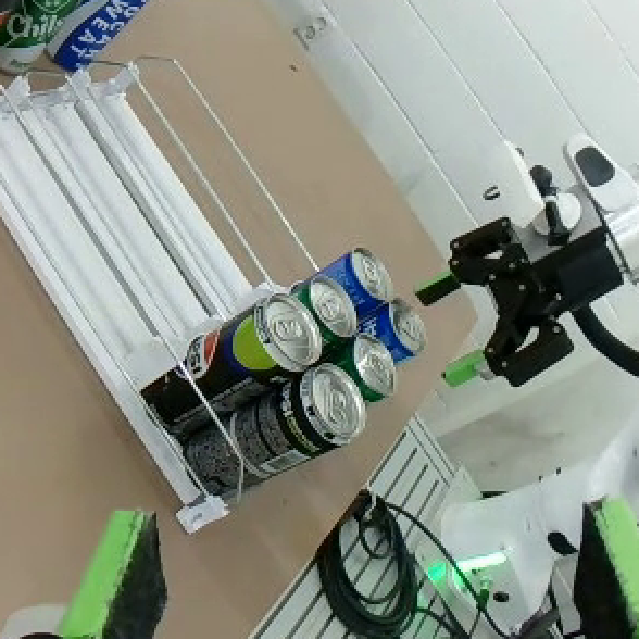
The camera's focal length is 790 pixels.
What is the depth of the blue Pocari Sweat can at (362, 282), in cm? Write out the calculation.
Physical span ~ 4.9 cm
Edges: (340, 258), (381, 303)
Span in pixels = sqrt((381 - 340)**2 + (303 - 258)**2) = 61 px
Distance from the camera = focal length * physical span / span in pixels = 790 * 4.9 / 61 = 63.5 cm
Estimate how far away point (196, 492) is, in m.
0.57
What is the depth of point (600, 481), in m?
0.90
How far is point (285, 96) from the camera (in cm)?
102.4
